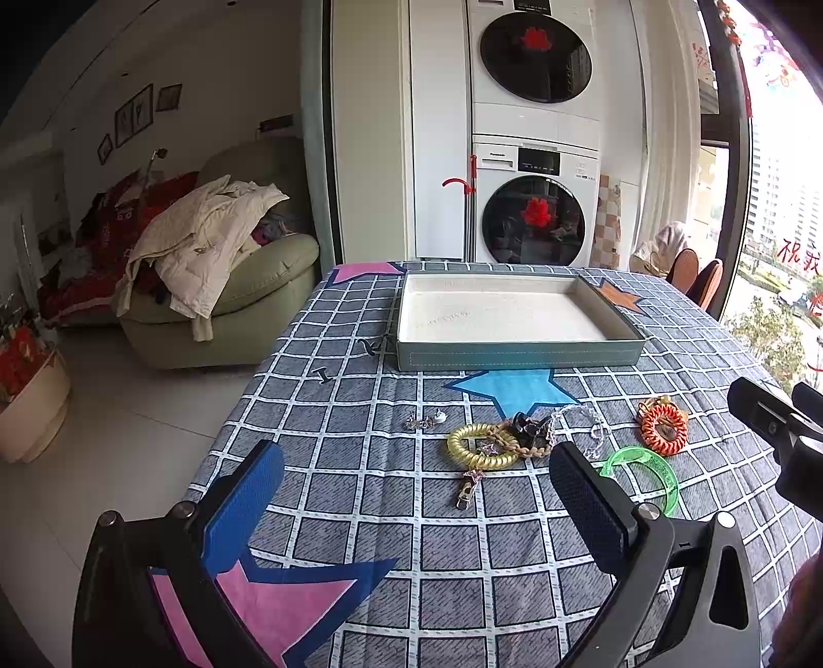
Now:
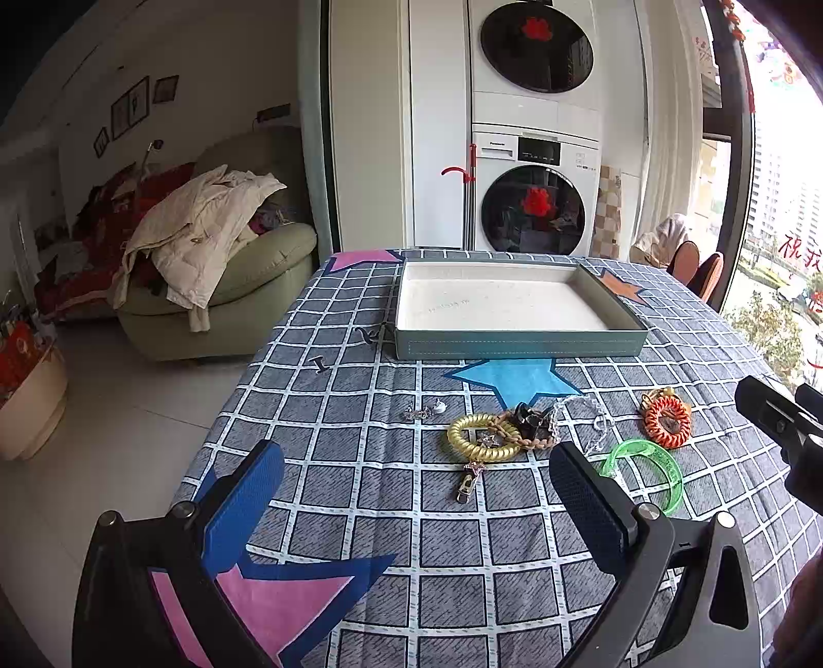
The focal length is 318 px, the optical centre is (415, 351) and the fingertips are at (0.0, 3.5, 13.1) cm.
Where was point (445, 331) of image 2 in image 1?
[446, 343]
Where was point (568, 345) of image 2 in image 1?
[566, 355]
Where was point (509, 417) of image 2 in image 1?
[507, 426]
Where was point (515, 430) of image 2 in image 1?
[513, 439]
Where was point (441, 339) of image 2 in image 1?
[442, 351]
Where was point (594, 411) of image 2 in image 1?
[592, 420]
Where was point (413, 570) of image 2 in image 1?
[414, 574]
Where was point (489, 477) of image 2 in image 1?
[488, 485]
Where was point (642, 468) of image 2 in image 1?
[638, 475]
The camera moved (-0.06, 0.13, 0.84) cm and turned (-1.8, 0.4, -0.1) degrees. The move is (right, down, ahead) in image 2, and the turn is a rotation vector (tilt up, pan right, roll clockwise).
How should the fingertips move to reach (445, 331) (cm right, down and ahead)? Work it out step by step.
Match in image 1: (446, 343)
Lens distortion: small
With the camera's turn undone = (446, 343) rotated by (1.8, -0.4, 0.1) degrees = (444, 333)
Disparity in y = 333 - 331 = 2 px, too small to triangulate
Estimated depth ≈ 29.9 cm
Right of the camera = (x - centre x) · depth / focal length = (445 - 415) · 29.9 / 318 = 2.8 cm
Down from the camera = (y - centre y) · depth / focal length = (331 - 351) · 29.9 / 318 = -1.9 cm
From the fingertips = (right, down, depth) - fingertips = (2.8, -1.9, 29.9) - (0.0, 3.5, 13.1) = (2.8, -5.4, 16.8) cm
Between the fingers? no
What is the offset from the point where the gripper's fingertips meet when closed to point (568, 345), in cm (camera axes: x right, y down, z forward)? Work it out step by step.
Match in image 1: (566, 355)
Lens distortion: small
With the camera's turn undone = (566, 355) rotated by (1.8, -0.4, 0.1) degrees = (563, 345)
Disparity in x = 563 - 568 = -5 px, too small to triangulate
Estimated depth ≈ 30.4 cm
Right of the camera ≈ 16.0 cm
Down from the camera ≈ -0.6 cm
From the fingertips = (right, down, depth) - fingertips = (16.0, -0.6, 30.4) - (0.0, 3.5, 13.1) = (16.0, -4.1, 17.3) cm
Between the fingers? no
